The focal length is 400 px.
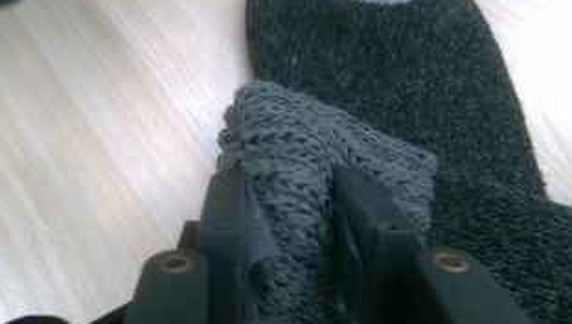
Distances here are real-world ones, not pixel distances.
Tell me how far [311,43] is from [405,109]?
4.1 centimetres

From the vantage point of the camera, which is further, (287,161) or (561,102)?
(561,102)

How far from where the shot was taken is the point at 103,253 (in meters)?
0.12

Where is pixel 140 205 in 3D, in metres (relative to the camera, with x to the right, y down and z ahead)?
(-0.048, 0.014, 0.127)

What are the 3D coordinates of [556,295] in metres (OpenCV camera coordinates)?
(0.064, 0.032, 0.099)

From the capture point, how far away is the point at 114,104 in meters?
0.14

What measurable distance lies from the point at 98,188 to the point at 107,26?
0.07 metres

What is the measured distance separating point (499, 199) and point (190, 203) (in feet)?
0.30

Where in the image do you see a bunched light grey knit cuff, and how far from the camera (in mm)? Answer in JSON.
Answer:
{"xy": [304, 144], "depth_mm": 96}

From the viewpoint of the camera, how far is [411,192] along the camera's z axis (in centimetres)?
11.1

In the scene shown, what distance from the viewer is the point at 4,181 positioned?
0.412 ft

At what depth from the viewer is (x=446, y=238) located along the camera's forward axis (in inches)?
4.25

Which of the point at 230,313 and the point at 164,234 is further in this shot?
the point at 164,234

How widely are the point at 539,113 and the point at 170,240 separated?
0.14 metres

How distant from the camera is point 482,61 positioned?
141 mm

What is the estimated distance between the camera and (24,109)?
136 millimetres

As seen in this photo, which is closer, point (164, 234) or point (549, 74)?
point (164, 234)

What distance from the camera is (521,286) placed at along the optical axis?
0.10 metres
